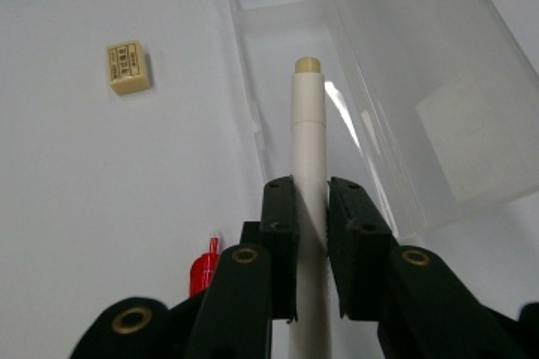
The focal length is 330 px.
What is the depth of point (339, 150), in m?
0.199
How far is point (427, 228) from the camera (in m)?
0.180
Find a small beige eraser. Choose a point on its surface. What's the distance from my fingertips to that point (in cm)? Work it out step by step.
Where the fingertips would meet: pixel (303, 198), depth ≈ 11.2 cm
Small beige eraser: pixel (128, 68), depth ≈ 20.9 cm
Forward = object depth − fingertip depth = 20.9 − 11.2 = 9.7 cm
Right of the fingertips ≈ -10.6 cm
Down from the fingertips ≈ -7.9 cm
Straight-line distance = √(forward² + right² + down²) = √(9.7² + (-10.6)² + (-7.9)²) = 16.4 cm
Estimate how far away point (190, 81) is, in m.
0.221
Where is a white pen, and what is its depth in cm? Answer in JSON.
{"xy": [309, 150], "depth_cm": 9.1}
